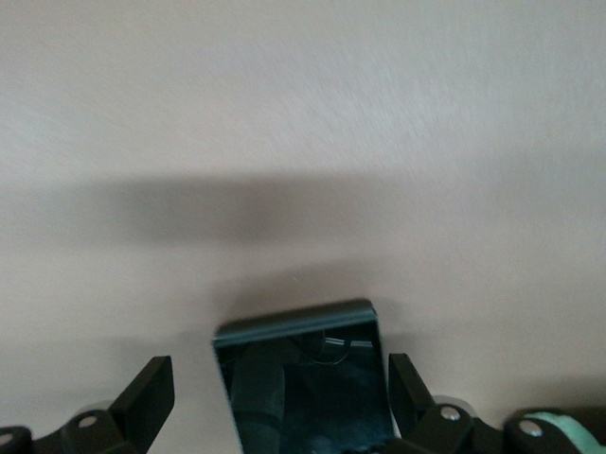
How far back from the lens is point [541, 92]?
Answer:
15.0 centimeters
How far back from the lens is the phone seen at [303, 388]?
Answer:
16.5 centimeters
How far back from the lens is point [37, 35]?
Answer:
14.6 centimeters
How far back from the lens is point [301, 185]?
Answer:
15.7 centimeters
